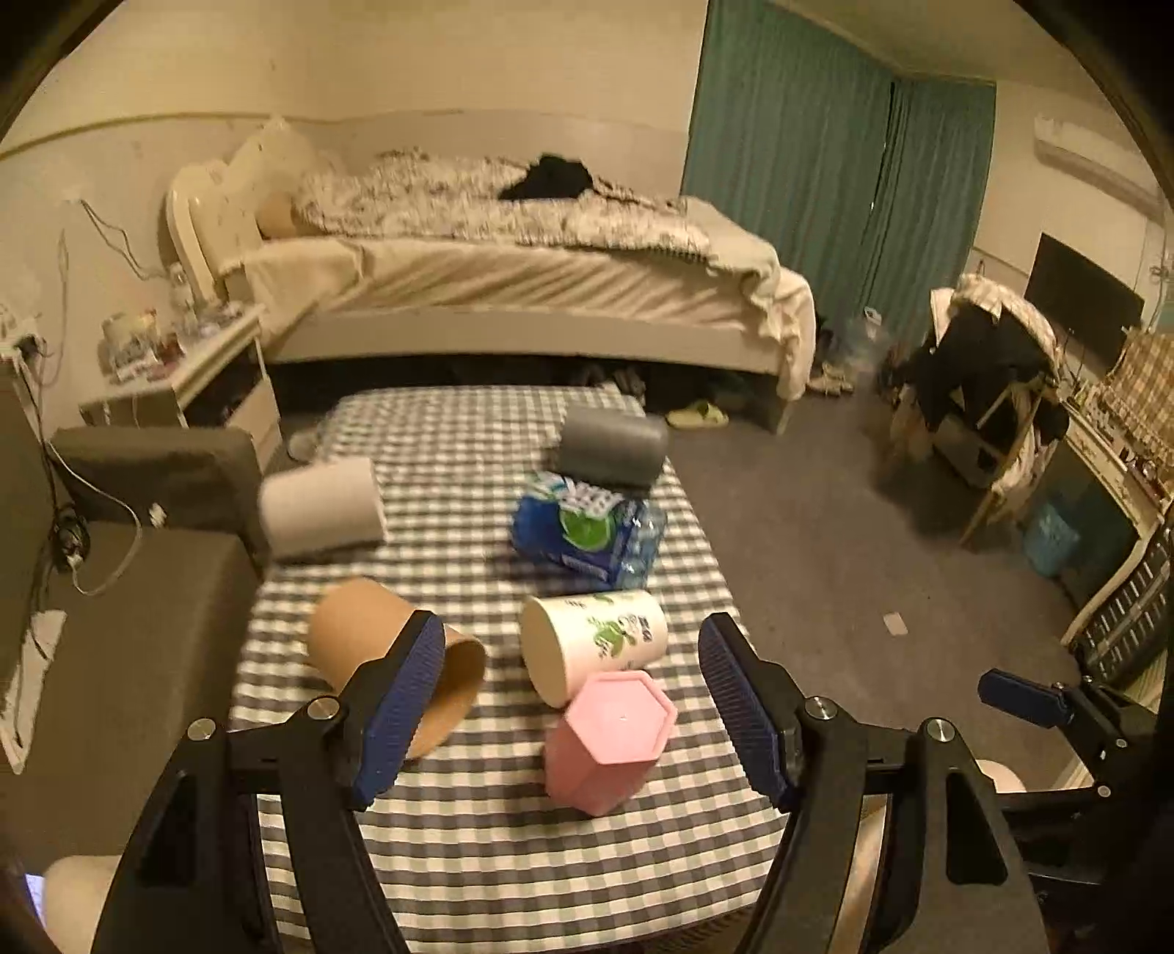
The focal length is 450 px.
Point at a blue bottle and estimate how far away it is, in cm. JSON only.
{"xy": [605, 534], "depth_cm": 32.1}
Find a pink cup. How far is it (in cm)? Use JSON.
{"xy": [609, 737], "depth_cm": 18.0}
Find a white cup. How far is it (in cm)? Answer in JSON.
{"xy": [572, 637], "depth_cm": 24.8}
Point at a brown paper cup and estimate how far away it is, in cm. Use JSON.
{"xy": [360, 617], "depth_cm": 22.7}
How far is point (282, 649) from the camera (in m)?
0.273
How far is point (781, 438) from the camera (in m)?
1.592
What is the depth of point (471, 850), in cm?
20.0
